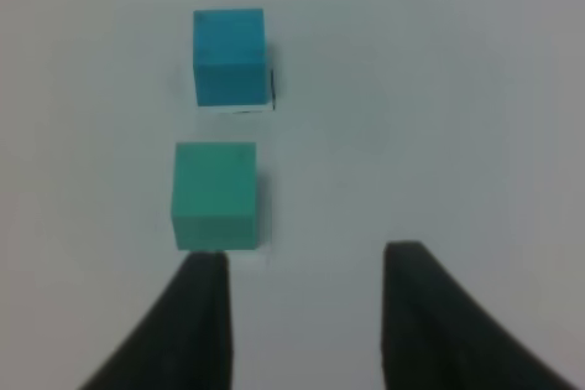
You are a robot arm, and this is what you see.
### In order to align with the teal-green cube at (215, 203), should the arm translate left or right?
left

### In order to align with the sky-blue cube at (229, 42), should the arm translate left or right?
left

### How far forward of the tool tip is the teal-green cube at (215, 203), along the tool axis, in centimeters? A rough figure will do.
~21 centimeters

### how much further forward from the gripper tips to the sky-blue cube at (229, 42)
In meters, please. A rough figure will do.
~0.30 meters

